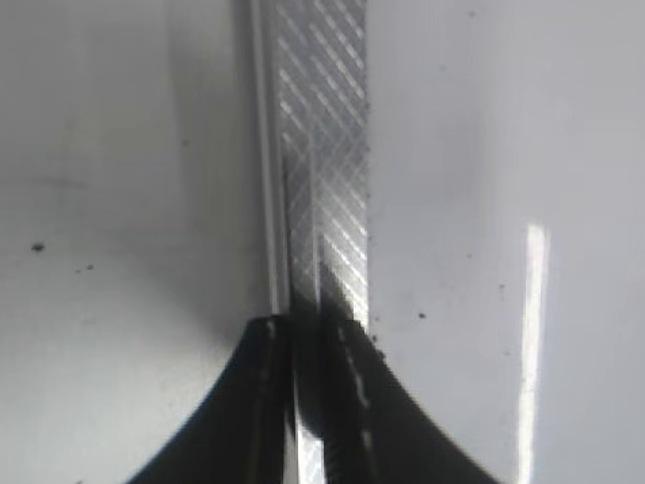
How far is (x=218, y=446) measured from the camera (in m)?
0.08

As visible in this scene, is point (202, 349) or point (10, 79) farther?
point (202, 349)

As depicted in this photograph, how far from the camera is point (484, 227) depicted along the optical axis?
0.428ft

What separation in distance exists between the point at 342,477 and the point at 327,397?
1.6 cm

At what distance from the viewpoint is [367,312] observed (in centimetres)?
12.3

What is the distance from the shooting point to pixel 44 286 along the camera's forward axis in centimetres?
11.1

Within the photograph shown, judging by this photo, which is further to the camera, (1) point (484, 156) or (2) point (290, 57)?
(1) point (484, 156)

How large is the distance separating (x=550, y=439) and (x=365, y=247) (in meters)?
0.07

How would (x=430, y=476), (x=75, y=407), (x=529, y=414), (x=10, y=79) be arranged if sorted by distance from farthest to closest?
(x=529, y=414)
(x=75, y=407)
(x=10, y=79)
(x=430, y=476)

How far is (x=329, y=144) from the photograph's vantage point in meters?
0.11

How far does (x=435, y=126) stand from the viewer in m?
0.12

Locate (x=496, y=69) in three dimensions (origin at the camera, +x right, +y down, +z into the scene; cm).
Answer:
(3.1, -3.1, 12.0)

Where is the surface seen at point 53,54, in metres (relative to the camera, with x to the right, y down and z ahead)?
(-0.041, -0.029, 0.099)

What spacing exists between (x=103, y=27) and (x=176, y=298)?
48 mm

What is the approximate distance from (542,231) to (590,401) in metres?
0.04

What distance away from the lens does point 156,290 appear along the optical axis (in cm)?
11.7

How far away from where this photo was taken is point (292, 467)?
0.422 feet

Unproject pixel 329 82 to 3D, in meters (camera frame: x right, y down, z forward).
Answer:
(0.001, -0.026, 0.109)

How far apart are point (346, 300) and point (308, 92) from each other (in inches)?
1.47

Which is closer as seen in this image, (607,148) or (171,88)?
(171,88)

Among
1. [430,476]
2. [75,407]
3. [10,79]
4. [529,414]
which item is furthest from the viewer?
[529,414]

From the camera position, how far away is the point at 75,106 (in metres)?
0.10

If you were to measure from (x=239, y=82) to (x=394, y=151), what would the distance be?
3.1cm
